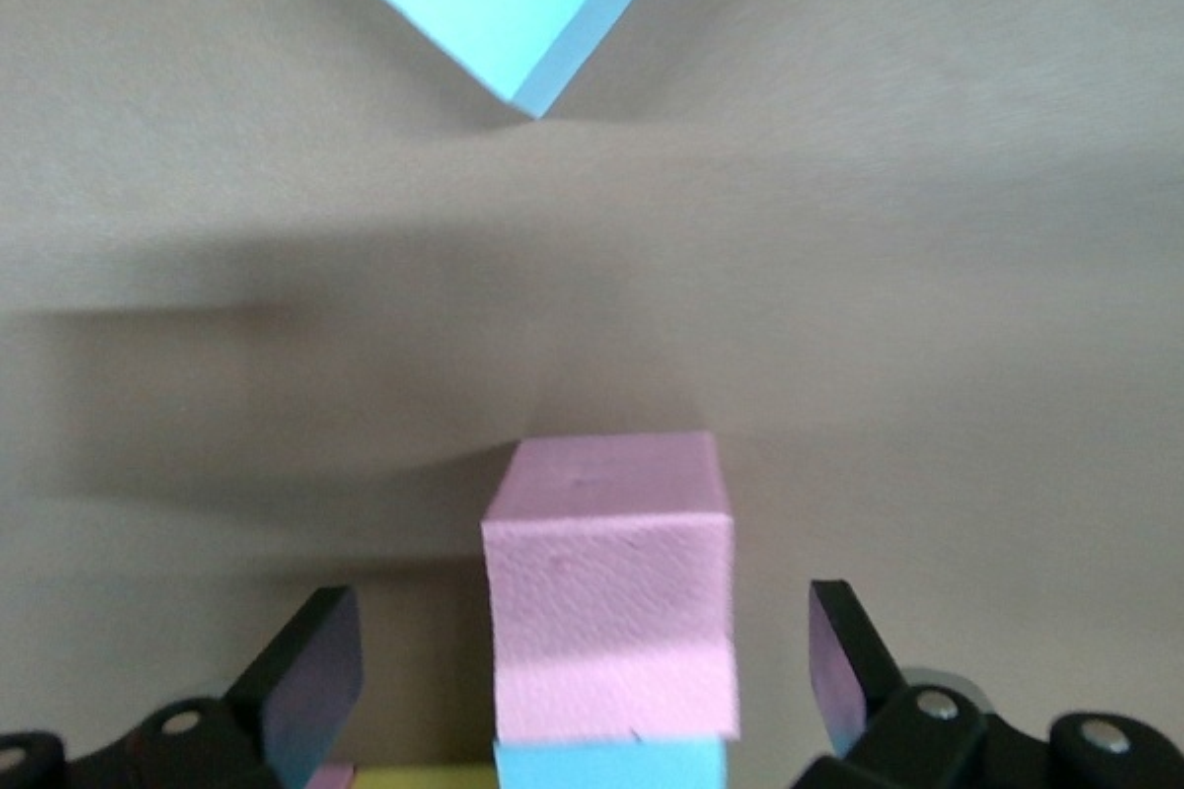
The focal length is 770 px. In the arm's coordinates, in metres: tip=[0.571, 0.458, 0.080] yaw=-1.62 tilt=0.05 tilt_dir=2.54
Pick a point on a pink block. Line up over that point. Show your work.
Pink block: at (606, 531)
Where the gripper would land: (590, 568)
Gap right in the image: about 0.005 m
Gap up in the image: about 0.008 m
Image right, in the arm's axes = (cos(yaw), sin(yaw)) = (cos(-1.62), sin(-1.62)) = (-0.049, -0.999)
Image up, in the arm's axes = (-sin(yaw), cos(yaw)) = (0.999, -0.049)
Move = gap right * image right + gap up * image up = 0.005 * (-0.049, -0.999) + 0.008 * (0.999, -0.049) = (0.008, -0.005) m
New position = tip + move = (0.571, 0.458) + (0.008, -0.005) = (0.579, 0.453) m
Distance to move = sqrt(0.008^2 + (-0.005)^2) = 0.009 m
Already lined up (within 0.02 m)? 0.009 < 0.02, so yes
